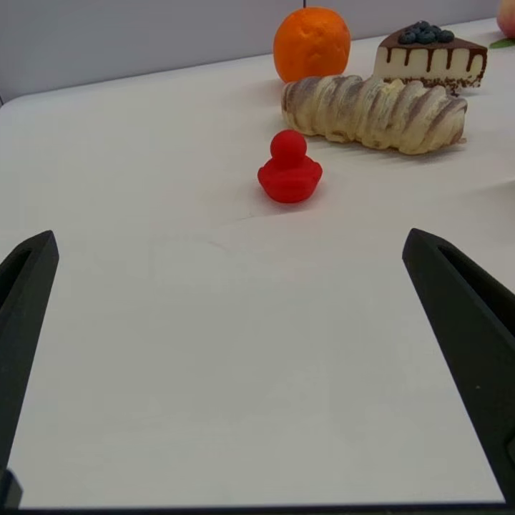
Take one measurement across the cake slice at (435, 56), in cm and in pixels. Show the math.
Actual size ≈ 9.3 cm
Opposite edges: (379, 45), (486, 66)
Size in pixels = √((486 − 379)² + (66 − 45)²) = 109 px
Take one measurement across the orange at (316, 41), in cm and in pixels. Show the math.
Actual size ≈ 7.2 cm
Opposite edges: (273, 48), (350, 36)
Size in pixels = √((350 − 273)² + (48 − 36)²) = 78 px
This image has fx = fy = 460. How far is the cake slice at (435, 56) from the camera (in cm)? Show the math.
Distance = focal length × actual size / size in pixels = 460 × 9.3 / 109 = 39.2 cm
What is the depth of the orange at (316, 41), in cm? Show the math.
Distance = focal length × actual size / size in pixels = 460 × 7.2 / 78 = 42.5 cm
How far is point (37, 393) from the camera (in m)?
0.243
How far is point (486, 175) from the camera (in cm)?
32.6
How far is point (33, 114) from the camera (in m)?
0.545
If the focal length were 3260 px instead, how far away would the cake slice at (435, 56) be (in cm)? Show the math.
Distance = focal length × actual size / size in pixels = 3260 × 9.3 / 109 = 278.1 cm
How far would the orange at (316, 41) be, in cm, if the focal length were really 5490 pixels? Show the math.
Distance = focal length × actual size / size in pixels = 5490 × 7.2 / 78 = 506.8 cm
